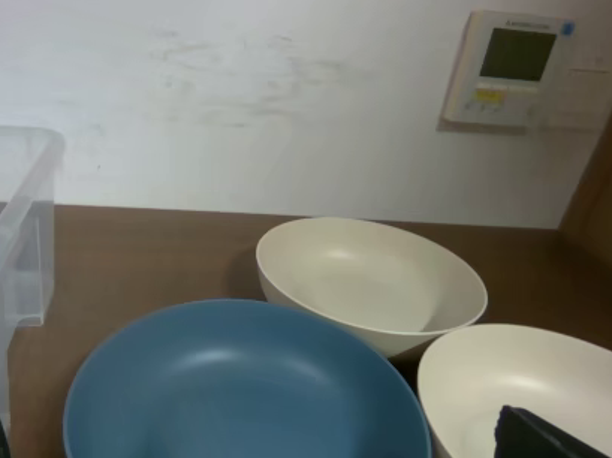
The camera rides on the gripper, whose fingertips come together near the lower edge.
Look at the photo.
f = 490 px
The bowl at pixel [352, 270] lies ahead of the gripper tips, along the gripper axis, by 39 centimeters.
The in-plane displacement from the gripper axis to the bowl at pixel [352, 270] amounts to 12 centimeters to the right and 15 centimeters down.
